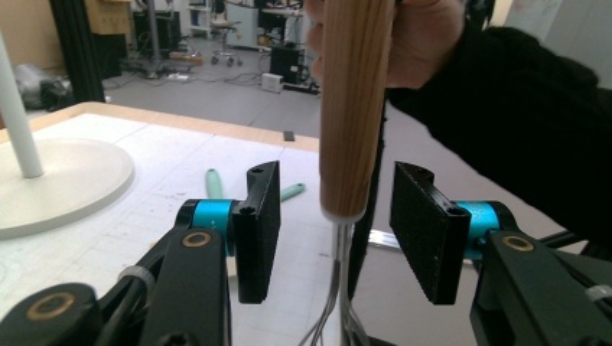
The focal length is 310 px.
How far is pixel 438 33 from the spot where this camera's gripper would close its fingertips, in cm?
15.0

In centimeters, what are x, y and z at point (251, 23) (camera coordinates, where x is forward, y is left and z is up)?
(441.9, 77.0, 210.9)

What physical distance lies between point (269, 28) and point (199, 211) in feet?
15.803

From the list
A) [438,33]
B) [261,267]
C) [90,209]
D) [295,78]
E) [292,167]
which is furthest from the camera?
[295,78]

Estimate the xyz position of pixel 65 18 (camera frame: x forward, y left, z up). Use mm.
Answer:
(1123, 870, 559)

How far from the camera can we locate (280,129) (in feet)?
7.574

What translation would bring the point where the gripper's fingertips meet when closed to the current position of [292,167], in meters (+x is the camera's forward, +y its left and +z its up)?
(0.364, 0.031, 0.014)

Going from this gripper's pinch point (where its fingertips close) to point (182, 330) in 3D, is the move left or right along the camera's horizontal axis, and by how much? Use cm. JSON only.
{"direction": "left", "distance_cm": 2.7}

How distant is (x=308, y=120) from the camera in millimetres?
2538

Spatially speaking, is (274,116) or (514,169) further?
(274,116)

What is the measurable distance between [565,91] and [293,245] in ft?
0.858

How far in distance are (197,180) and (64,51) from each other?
118.5 cm

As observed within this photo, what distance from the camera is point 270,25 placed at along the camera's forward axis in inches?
173.22

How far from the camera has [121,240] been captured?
1.008 feet

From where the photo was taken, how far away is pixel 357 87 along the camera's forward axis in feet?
0.277

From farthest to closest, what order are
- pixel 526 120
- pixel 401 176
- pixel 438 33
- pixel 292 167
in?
1. pixel 292 167
2. pixel 526 120
3. pixel 438 33
4. pixel 401 176

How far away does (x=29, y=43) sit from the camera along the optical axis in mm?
2447

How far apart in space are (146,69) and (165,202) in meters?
3.192

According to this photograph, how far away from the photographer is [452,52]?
216mm

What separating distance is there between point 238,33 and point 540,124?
15.771 ft

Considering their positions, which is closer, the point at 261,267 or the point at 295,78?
the point at 261,267

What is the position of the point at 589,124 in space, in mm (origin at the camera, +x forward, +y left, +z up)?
(222, -202, 34)

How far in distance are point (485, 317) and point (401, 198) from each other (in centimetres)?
4.3

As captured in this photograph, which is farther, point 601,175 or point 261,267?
point 601,175

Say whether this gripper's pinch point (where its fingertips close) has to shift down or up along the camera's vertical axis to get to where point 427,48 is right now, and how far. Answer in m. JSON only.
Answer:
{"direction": "up", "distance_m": 0.091}

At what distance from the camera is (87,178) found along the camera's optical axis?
373 mm

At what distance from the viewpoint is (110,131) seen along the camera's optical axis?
0.517 m
